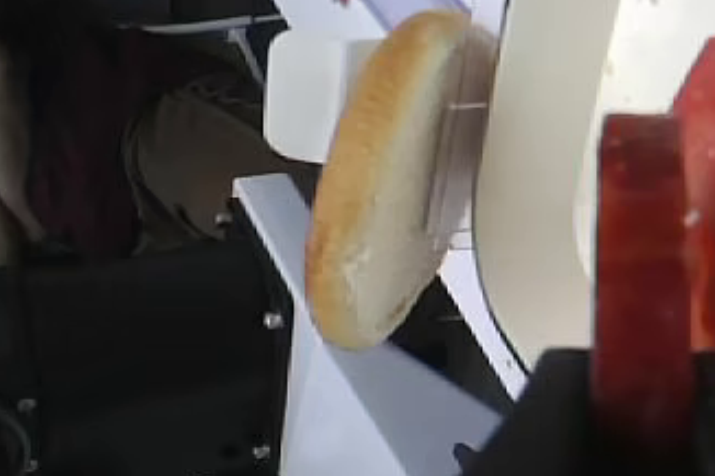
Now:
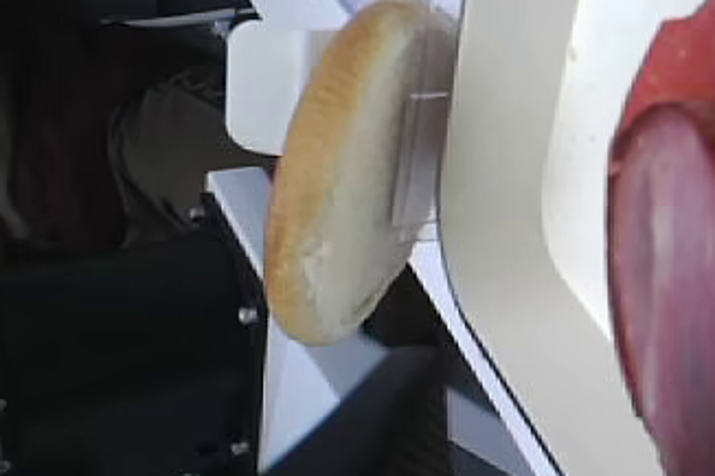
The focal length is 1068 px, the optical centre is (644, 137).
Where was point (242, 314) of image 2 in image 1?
[268, 319]
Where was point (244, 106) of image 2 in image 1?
[280, 114]
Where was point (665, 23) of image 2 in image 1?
[711, 39]
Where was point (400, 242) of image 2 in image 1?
[433, 249]
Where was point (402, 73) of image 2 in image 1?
[441, 84]
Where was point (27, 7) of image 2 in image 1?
[45, 11]
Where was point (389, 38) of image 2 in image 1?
[431, 49]
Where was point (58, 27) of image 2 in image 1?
[75, 31]
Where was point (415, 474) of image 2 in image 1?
on the gripper
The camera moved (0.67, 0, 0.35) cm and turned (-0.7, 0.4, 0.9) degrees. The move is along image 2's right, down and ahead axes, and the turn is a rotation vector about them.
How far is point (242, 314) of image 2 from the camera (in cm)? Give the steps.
In image 1: (268, 319)
Lens distortion: small
Without the rotation = (268, 319) rotated by (0.7, -0.4, -0.9) degrees = (263, 312)
Shift in x = 263 - 242 = 21 px
Pixels from centre = 263 - 644 = -381 px
Depth = (focal length × move right - pixels from centre × move ahead) / shift = (1068 × 0.67 - (-381) × 0.35) / 21 = (715.56 - (-133.35)) / 21 = 848.91 / 21 = 40.4 cm
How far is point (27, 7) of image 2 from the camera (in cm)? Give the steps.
In image 1: (45, 11)
Lens distortion: small
Without the rotation = (45, 11) rotated by (0.7, -0.4, -0.9) degrees = (32, 7)
Shift in x = 32 - 27 = 5 px, too small to triangulate
Depth ≈ 158.9 cm
